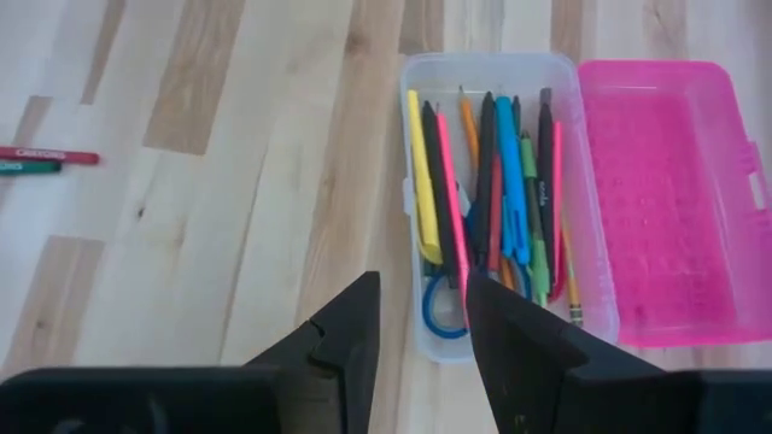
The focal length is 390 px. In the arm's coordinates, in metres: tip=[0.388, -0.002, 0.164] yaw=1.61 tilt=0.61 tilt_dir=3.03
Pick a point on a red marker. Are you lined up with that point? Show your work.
Red marker: pixel (44, 157)
Going straight down, the gripper lands at: (376, 304)
Error right in the image ≈ -0.240 m
Error up in the image ≈ 0.100 m
Image right, in the arm's axes = (cos(yaw), sin(yaw)) = (cos(1.61), sin(1.61)) = (-0.039, 0.999)
Image up, in the arm's axes = (-sin(yaw), cos(yaw)) = (-0.999, -0.039)
Move = error right · image right + error up · image up = -0.240 · (-0.039, 0.999) + 0.100 · (-0.999, -0.039) = (-0.091, -0.244) m
New position = tip + move = (0.388, -0.002) + (-0.091, -0.244) = (0.297, -0.246) m
Length of the move = √((-0.091)² + (-0.244)²) = 0.260 m
Lined up (within 0.02 m)? 0.260 ≥ 0.02, so no
